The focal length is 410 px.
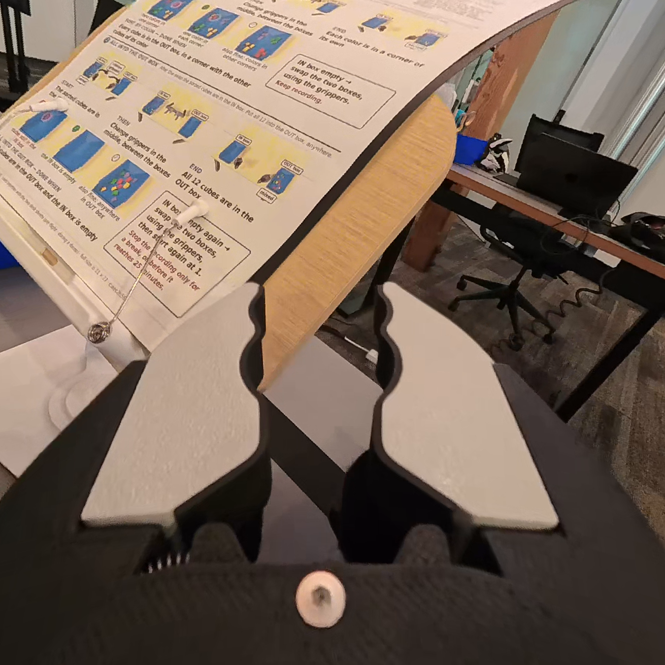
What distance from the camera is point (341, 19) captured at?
11.06 inches

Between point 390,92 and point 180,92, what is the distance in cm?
15.0

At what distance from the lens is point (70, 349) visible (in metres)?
0.409

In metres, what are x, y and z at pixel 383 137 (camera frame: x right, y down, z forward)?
(0.028, -0.110, 0.225)

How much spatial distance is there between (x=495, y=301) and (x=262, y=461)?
2954 millimetres

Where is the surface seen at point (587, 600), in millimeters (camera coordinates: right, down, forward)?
(33, 35, 56)

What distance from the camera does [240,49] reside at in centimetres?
28.2

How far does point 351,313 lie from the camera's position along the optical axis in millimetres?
2036

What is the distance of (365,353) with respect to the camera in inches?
72.29

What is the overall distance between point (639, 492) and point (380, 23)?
6.659 ft

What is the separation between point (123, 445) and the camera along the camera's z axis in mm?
73

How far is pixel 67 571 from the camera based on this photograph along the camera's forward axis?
0.056m

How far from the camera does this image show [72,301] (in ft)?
0.684

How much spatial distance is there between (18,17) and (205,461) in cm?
242.1

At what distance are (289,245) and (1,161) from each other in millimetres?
249

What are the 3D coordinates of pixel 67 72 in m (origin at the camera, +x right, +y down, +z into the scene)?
(-0.219, -0.215, 0.320)

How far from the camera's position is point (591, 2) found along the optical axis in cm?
289.6

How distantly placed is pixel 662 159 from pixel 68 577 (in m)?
4.466
